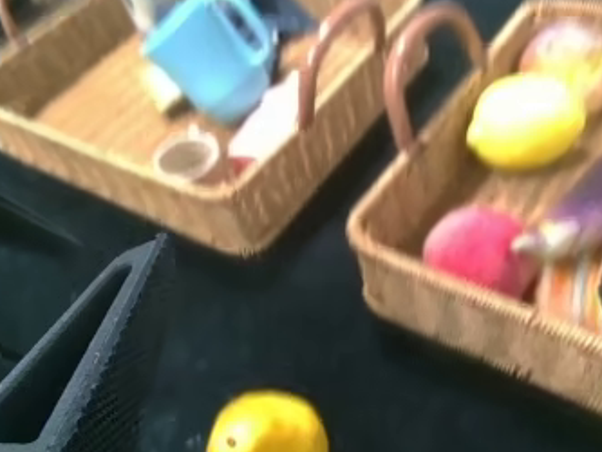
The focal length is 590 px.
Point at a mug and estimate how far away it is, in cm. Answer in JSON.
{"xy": [214, 60], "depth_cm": 54.1}
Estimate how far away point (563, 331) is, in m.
0.302
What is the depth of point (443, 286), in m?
0.333
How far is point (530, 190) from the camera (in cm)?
44.8
